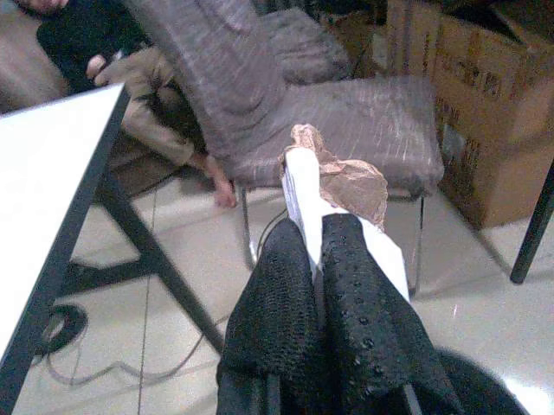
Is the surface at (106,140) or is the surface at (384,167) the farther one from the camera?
the surface at (384,167)
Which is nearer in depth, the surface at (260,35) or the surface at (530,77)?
the surface at (530,77)
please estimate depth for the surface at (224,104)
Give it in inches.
28.6 in
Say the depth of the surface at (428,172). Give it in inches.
25.1 in
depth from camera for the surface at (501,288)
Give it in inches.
34.1 in
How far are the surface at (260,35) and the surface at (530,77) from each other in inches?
23.6 in
